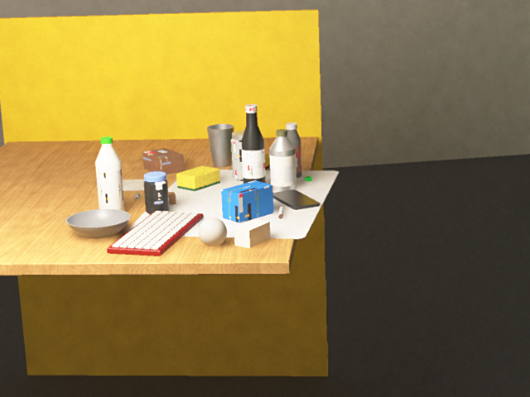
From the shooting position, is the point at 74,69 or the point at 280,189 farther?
the point at 74,69

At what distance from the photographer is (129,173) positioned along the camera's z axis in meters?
3.454

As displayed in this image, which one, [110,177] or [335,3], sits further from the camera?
[335,3]

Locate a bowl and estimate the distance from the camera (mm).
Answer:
(98, 222), 2938 mm

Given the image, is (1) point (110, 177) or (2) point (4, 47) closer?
(1) point (110, 177)

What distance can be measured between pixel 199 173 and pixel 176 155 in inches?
7.94

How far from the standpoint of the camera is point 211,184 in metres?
3.277

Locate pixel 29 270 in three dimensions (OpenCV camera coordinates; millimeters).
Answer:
(-530, 163, 2705)

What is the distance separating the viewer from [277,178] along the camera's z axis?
10.451ft

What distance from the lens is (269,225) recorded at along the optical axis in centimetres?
279.1

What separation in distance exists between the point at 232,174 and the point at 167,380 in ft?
3.225

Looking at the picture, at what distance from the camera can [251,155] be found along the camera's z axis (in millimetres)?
3164

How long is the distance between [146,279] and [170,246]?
4.139 feet

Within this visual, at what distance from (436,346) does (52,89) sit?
160.1 cm

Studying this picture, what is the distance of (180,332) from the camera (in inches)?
159.16

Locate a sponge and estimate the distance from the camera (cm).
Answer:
(198, 178), 323.2 cm

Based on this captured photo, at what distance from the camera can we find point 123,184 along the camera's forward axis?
331.9 cm

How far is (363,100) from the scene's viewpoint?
6660 millimetres

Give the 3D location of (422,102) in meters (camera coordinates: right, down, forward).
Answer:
(0.879, -0.538, 6.706)
